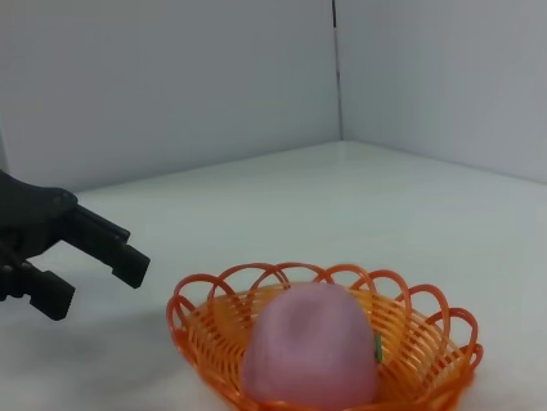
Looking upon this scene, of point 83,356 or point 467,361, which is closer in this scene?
point 467,361

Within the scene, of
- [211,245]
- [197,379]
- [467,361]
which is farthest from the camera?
[211,245]

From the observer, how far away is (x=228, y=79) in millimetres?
904

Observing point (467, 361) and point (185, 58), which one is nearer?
point (467, 361)

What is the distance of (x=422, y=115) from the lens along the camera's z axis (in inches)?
32.76

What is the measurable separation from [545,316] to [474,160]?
354 mm

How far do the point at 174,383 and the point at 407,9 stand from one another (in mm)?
547

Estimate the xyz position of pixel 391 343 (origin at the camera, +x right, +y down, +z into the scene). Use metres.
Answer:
(0.058, 0.067, 0.378)

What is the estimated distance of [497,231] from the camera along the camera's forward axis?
23.18 inches

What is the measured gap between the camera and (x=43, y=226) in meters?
0.41

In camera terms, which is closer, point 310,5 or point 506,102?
point 506,102

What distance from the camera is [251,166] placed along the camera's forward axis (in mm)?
892

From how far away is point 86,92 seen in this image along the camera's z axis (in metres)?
0.84

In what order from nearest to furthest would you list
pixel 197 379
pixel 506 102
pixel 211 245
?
pixel 197 379 < pixel 211 245 < pixel 506 102

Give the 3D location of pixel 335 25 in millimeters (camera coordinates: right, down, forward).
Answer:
(73, -215, 948)

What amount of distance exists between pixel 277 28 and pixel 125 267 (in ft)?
1.80

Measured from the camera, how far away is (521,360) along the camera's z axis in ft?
1.29

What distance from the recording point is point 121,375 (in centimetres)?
41.6

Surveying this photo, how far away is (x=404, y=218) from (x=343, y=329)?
13.12 inches

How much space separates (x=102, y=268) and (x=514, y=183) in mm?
374

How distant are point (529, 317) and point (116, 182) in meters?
0.55

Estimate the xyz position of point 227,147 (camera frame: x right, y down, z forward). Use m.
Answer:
(-0.055, -0.068, 0.921)

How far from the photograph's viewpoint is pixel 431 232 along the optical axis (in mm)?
600
